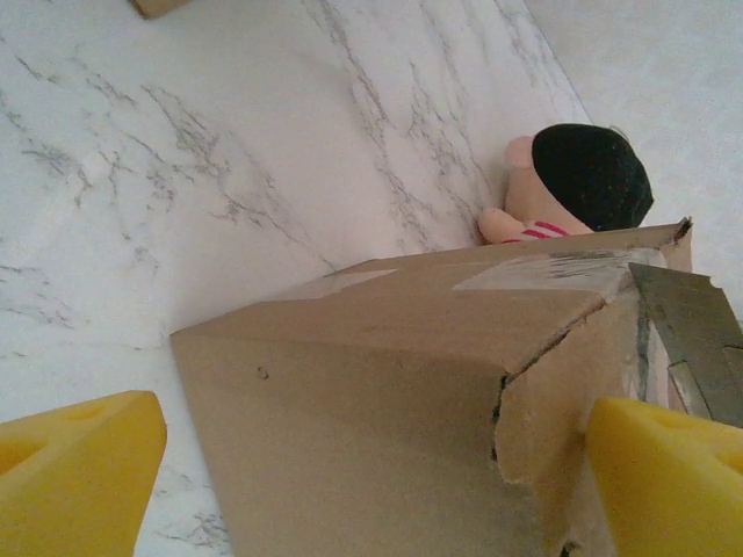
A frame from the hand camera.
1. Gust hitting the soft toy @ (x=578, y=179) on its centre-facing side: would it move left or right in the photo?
right
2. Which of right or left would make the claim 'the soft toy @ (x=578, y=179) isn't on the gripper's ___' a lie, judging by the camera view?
right
